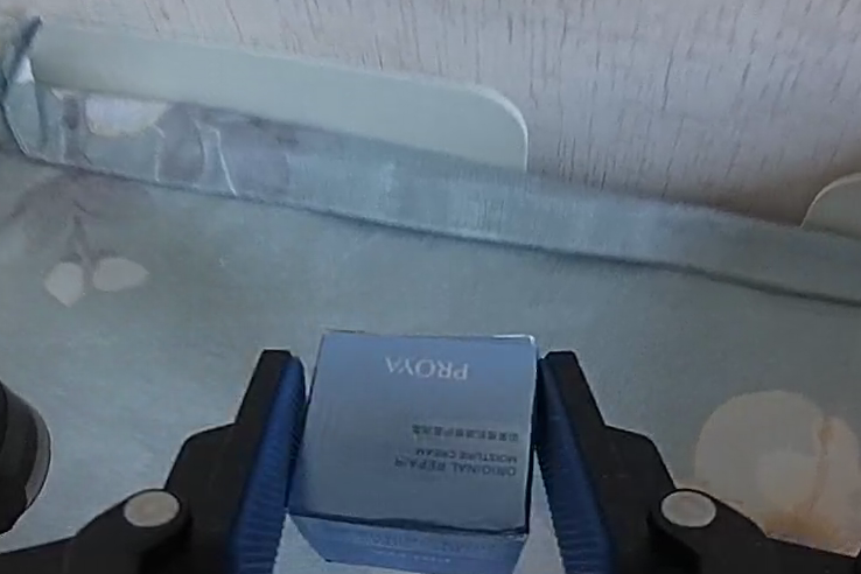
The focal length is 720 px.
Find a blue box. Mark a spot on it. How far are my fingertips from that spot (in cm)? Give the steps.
Where the fingertips would meet: pixel (412, 392), depth ≈ 12.9 cm
Blue box: pixel (419, 454), depth ≈ 10.5 cm
Ahead = object depth − fingertip depth = 10.5 − 12.9 = -2.4 cm
Right of the fingertips ≈ 0.1 cm
Down from the fingertips ≈ 0.3 cm
Straight-line distance = √(ahead² + right² + down²) = √((-2.4)² + 0.1² + 0.3²) = 2.4 cm
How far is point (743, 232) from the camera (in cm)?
22.4
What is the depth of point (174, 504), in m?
0.08
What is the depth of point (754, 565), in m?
0.07
